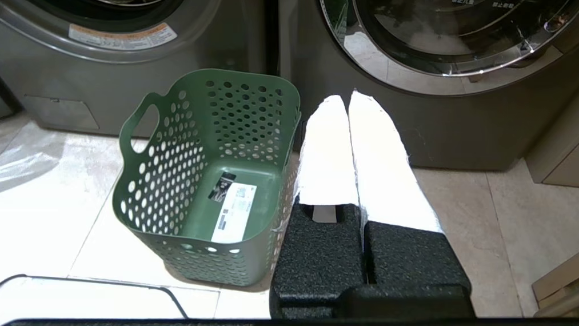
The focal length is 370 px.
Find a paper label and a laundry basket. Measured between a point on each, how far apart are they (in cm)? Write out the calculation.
Paper label: pixel (140, 40), depth ~ 80.7 cm
Laundry basket: pixel (199, 193), depth ~ 92.7 cm
Gap in the image plane ~ 37.0 cm
Depth gap = 92.7 - 80.7 = 12.0 cm
Total distance = sqrt(gap in the image plane**2 + depth gap**2) = sqrt(37.0**2 + 12.0**2) = 38.9 cm
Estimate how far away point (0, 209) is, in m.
0.88
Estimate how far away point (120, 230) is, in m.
0.86
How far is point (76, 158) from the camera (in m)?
0.98
